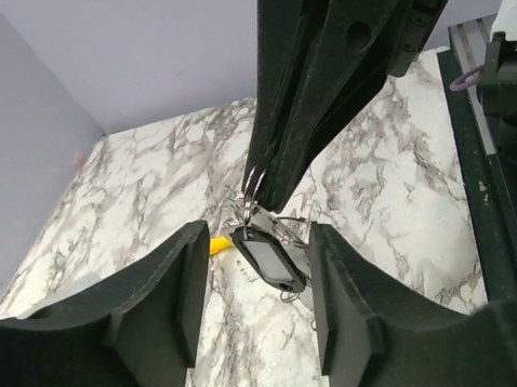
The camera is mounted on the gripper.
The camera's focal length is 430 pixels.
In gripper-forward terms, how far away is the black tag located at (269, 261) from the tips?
0.7cm
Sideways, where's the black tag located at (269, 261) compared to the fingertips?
0.3cm right
